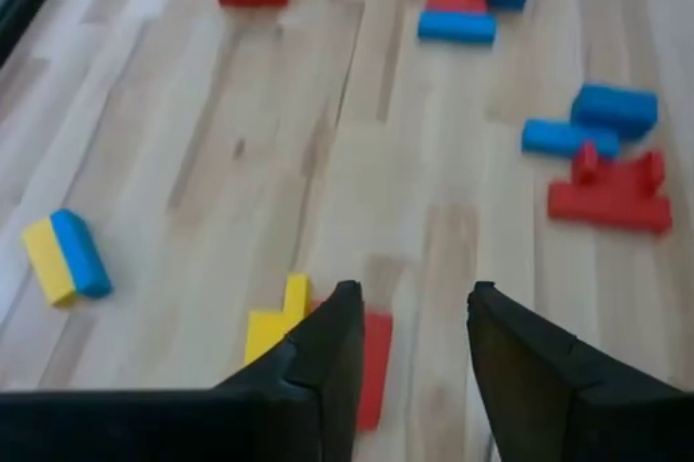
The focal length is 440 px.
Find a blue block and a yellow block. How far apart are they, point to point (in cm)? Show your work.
Blue block: at (619, 109), depth ≈ 35.7 cm
Yellow block: at (39, 235), depth ≈ 34.1 cm
Gap across the image ≈ 48.0 cm
Depth gap = 35.7 - 34.1 = 1.6 cm
Distance = √(gap across the image² + depth gap²) = √(48.0² + 1.6²) = 48.0 cm
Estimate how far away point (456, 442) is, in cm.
28.7
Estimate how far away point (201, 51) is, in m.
0.44
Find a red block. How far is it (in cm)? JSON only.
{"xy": [607, 196], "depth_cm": 34.2}
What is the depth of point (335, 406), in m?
0.07
